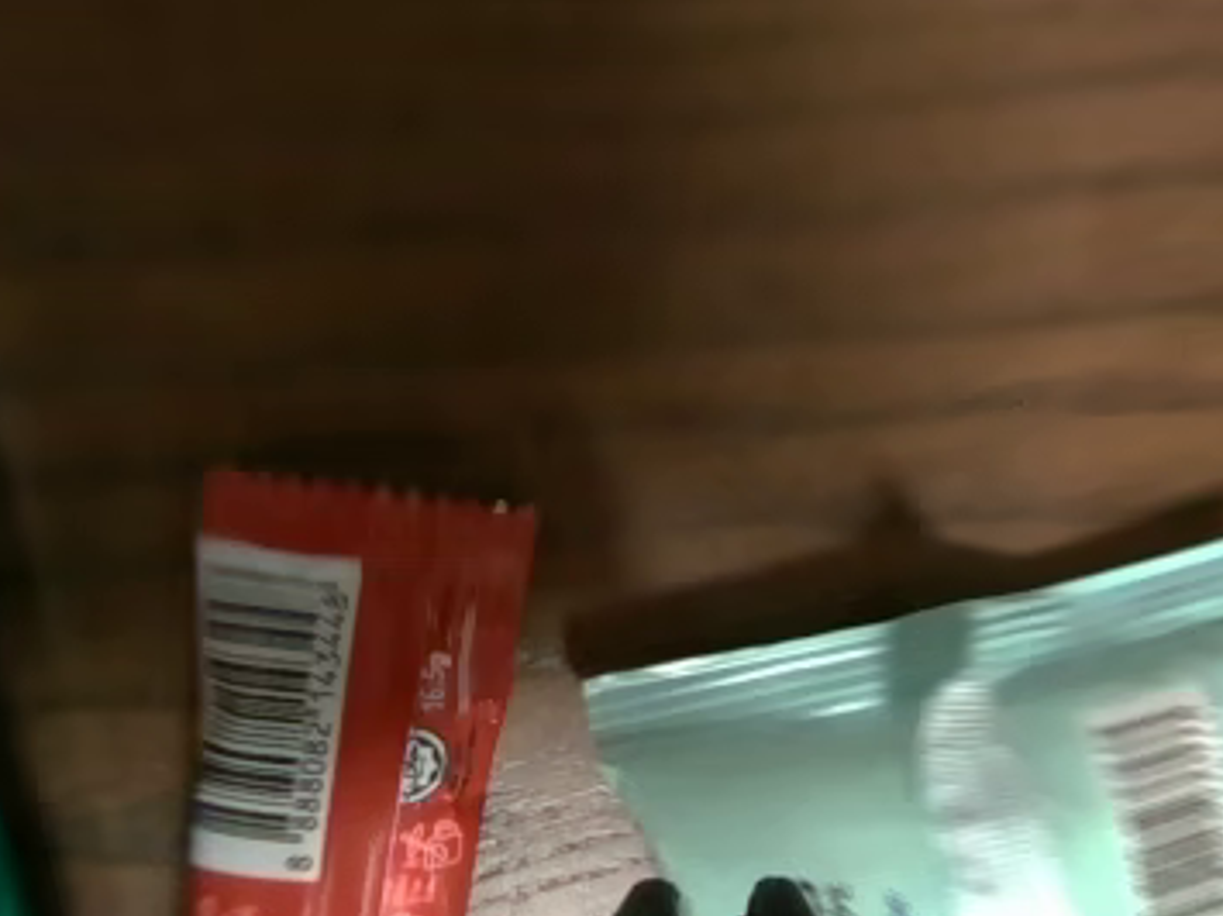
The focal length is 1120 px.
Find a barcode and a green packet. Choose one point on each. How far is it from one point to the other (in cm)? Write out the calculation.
Barcode: pixel (273, 594), depth: about 11.2 cm
Green packet: pixel (1000, 762), depth: about 12.0 cm
Gap in the image plane: about 7.7 cm
Depth gap = 12.0 - 11.2 = 0.8 cm
Total distance = sqrt(gap in the image plane^2 + depth gap^2) = sqrt(7.7^2 + 0.8^2) = 7.7 cm
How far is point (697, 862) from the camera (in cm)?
11.7
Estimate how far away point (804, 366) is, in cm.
13.0
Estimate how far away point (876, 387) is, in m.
0.132
